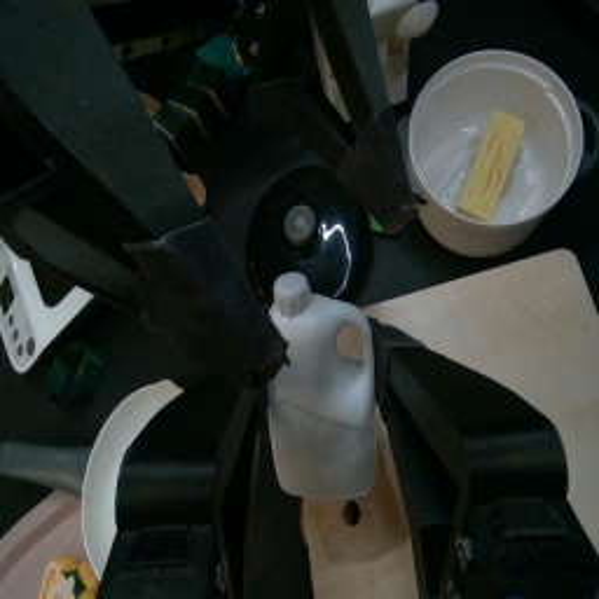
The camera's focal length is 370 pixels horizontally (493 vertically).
Prompt: Estimate the camera's range to pixel (190, 546). Round it. Reply in plain English.
Response: Seen from the camera, pixel (190, 546) lies at a depth of 7cm.

Prompt: Estimate the camera's range to pixel (214, 436). Round it. Reply in plain English.
Response: Seen from the camera, pixel (214, 436) lies at a depth of 8cm.

Prompt: Estimate the camera's range to pixel (569, 539). Round it. Reply in plain English.
Response: Seen from the camera, pixel (569, 539) lies at a depth of 7cm.

Prompt: Estimate the camera's range to pixel (431, 539). Round it. Reply in plain English.
Response: Seen from the camera, pixel (431, 539) lies at a depth of 10cm.

Prompt: Estimate the camera's range to pixel (143, 529). Round it. Reply in plain English.
Response: Seen from the camera, pixel (143, 529) lies at a depth of 7cm.

Prompt: Estimate the camera's range to pixel (443, 405). Round it. Reply in plain English.
Response: Seen from the camera, pixel (443, 405) lies at a depth of 8cm.

Prompt: depth from camera for pixel (150, 480)
Round it. Reply in plain English.
Response: The distance between the lens and pixel (150, 480) is 7cm.

Prompt: Measure the straight-line distance from pixel (214, 436) to pixel (443, 405). Round it. Reply in plain English.
Response: The distance of pixel (214, 436) from pixel (443, 405) is about 5cm.

